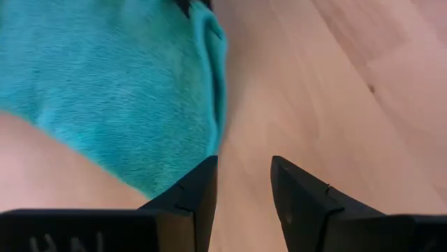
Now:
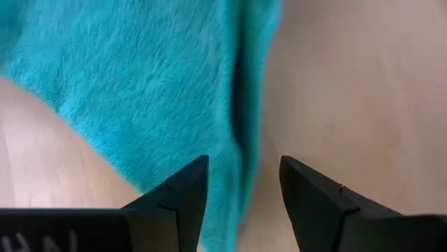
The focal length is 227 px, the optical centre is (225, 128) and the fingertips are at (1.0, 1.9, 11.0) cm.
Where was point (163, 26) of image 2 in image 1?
[131, 46]
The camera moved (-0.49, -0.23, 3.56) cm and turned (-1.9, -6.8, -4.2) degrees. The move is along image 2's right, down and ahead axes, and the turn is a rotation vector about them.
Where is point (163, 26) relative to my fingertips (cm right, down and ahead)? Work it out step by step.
Match in image 1: (131, 46)
Lens distortion: small
Without the rotation = (131, 46) rotated by (1.9, 6.8, 4.2) degrees = (166, 35)
Shift in y = 35 - 26 = 9 px, too small to triangulate
Estimated depth ≈ 14.9 cm
Right of the camera = (x - centre x) · depth / focal length = (163 - 225) · 14.9 / 227 = -4.1 cm
Down from the camera = (y - centre y) · depth / focal length = (26 - 128) · 14.9 / 227 = -6.7 cm
Offset = (right, down, depth) - fingertips = (-4.1, -6.7, 14.9) - (1.0, 1.9, 11.0) = (-5.1, -8.6, 3.9) cm
Would closing now pinch that exact spot? no
